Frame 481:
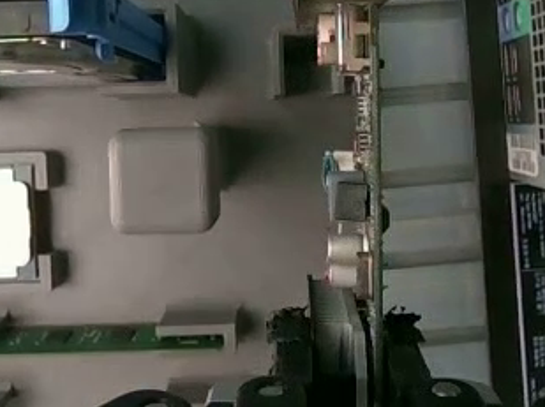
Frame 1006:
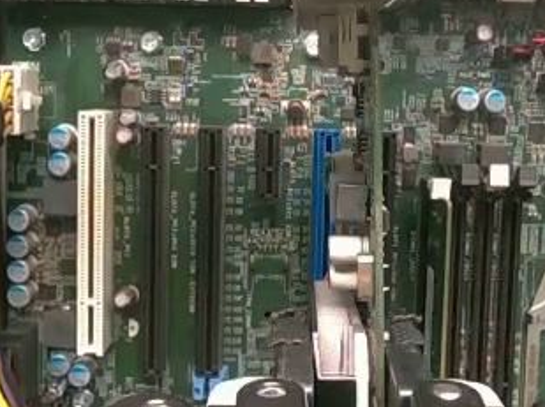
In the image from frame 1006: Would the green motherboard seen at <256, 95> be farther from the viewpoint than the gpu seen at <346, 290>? yes
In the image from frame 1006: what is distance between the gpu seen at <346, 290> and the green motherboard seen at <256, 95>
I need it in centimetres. 11.5
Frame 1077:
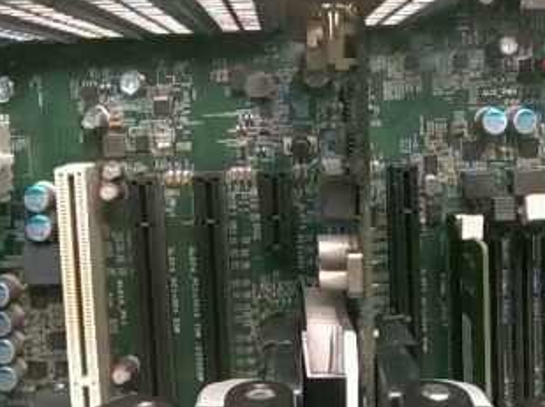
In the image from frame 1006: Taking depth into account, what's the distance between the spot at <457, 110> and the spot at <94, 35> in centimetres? 13.4
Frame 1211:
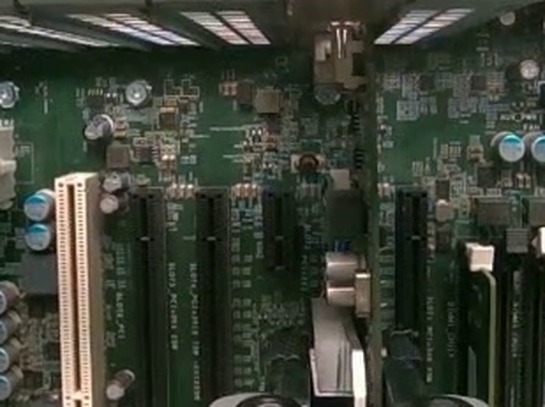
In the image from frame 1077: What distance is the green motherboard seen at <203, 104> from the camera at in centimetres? 22.1
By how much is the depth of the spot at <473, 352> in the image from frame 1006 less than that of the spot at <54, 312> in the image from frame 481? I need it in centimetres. 8.3
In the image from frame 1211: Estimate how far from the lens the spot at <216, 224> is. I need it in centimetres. 21.2
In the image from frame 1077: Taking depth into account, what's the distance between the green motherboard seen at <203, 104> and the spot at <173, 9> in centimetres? 7.3
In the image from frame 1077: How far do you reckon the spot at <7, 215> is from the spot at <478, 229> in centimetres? 14.8
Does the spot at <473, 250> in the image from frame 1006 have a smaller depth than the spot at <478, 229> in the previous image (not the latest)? no
